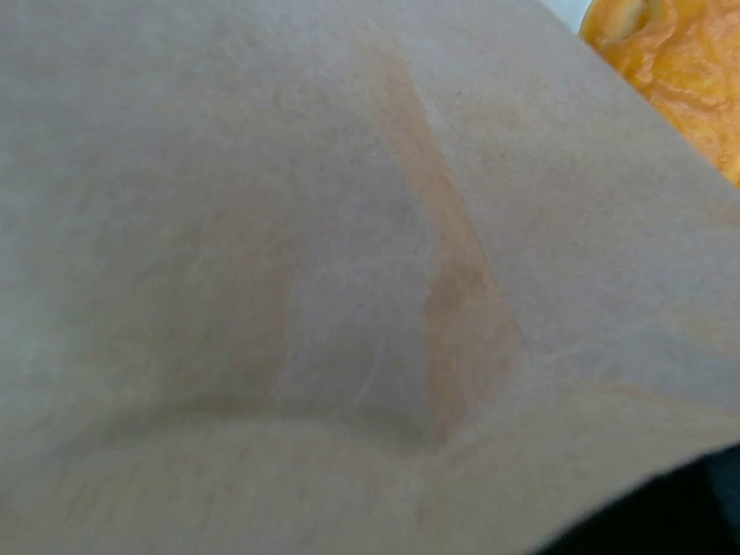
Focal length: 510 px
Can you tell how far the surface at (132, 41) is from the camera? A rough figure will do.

approximately 172 millimeters

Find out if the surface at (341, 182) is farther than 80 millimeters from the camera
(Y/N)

Y

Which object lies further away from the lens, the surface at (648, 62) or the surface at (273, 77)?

the surface at (273, 77)

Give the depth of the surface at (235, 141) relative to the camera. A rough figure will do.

approximately 156 millimeters

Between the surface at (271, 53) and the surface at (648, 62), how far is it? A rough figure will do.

approximately 116 millimeters

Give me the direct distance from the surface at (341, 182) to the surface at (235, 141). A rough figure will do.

approximately 37 millimeters

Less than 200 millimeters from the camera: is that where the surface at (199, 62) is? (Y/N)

Y

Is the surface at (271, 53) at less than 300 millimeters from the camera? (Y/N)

Y

